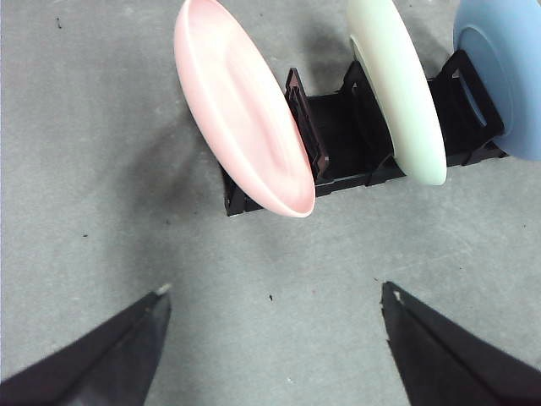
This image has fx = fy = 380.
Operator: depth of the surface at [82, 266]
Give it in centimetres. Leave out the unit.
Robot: 34.7
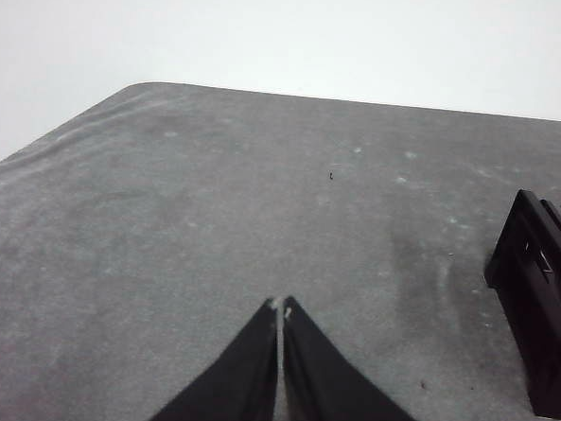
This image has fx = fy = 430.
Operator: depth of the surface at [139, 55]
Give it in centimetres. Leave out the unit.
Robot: 70.9
